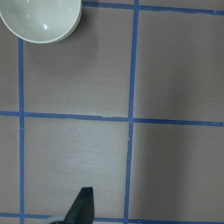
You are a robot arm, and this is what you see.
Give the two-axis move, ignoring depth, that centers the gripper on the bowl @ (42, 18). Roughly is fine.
221mm left and 219mm up
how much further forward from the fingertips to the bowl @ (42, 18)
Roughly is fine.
314mm
